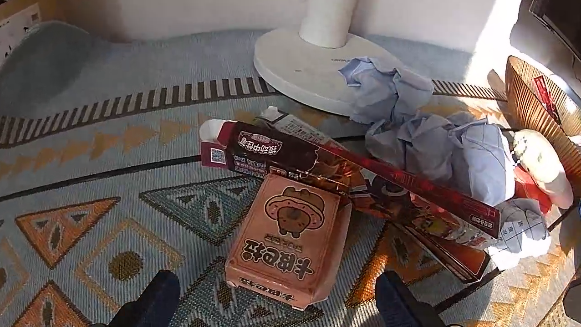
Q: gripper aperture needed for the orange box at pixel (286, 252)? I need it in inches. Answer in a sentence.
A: To grasp the orange box at pixel (286, 252), the gripper must open about 1.9 in.
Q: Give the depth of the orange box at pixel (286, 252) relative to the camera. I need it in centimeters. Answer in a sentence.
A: Along the camera's viewing axis, the orange box at pixel (286, 252) is 12.0 cm out.
